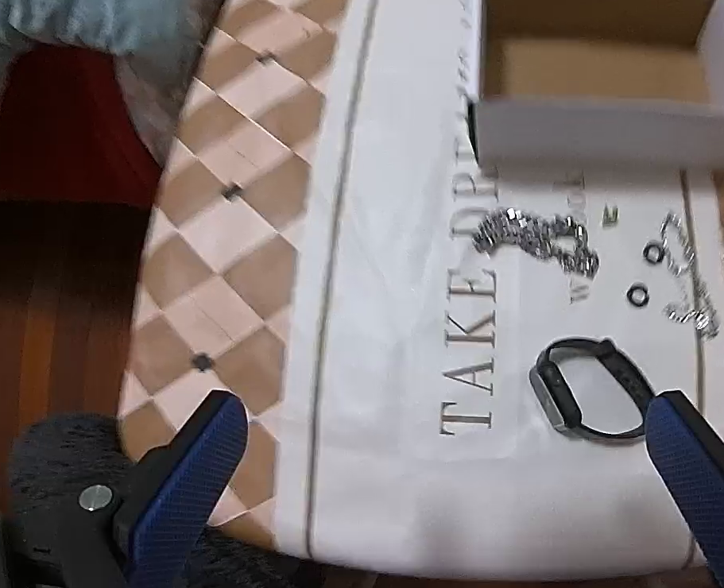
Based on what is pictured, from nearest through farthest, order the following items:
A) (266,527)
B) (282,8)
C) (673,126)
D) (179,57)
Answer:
(673,126), (266,527), (282,8), (179,57)

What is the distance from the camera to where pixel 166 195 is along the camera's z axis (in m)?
0.361

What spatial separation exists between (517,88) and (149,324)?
0.313 meters

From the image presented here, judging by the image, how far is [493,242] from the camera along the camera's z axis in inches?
11.26

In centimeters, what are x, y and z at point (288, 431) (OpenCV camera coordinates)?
(-4.7, 8.4, 29.2)

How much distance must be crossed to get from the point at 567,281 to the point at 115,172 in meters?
0.599

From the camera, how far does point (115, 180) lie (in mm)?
626

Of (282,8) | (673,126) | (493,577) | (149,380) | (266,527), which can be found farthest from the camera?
(282,8)

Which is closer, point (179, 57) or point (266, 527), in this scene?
point (266, 527)

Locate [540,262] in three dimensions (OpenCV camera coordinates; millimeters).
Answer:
(105, -18, 275)

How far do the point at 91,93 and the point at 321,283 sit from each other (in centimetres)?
40.4

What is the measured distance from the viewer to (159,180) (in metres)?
0.601

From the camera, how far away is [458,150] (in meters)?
0.306

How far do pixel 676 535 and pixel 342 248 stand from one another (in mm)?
274

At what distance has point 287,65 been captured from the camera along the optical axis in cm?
36.3

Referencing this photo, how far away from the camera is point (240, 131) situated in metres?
0.357

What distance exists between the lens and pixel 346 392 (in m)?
0.289

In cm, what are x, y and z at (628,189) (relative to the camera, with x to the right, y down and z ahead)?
(16.7, -6.5, 27.0)

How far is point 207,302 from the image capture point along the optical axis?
32.8 cm

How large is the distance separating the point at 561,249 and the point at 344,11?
0.270m

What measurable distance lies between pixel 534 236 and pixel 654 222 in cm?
7.9

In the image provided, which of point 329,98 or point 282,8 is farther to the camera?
point 282,8

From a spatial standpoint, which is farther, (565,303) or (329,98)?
(329,98)
